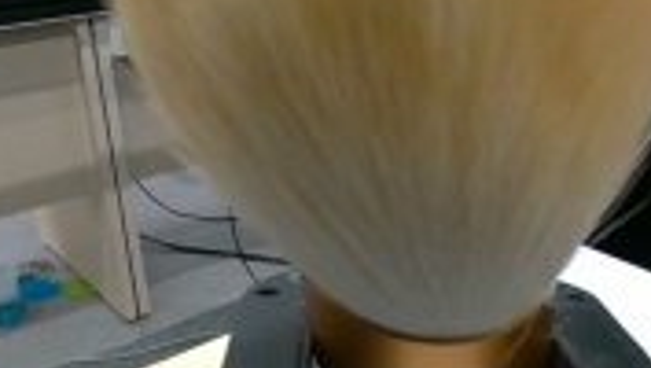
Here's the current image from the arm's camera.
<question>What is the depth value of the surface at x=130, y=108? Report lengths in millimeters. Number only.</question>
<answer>1645</answer>
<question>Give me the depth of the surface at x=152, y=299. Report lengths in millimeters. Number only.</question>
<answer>1910</answer>
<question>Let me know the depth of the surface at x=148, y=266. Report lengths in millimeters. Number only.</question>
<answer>2070</answer>
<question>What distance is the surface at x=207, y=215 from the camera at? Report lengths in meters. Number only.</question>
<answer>2.360</answer>
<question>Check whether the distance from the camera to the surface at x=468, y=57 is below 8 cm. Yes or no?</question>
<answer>Yes.</answer>
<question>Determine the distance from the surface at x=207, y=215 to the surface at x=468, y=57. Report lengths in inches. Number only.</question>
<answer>91.7</answer>
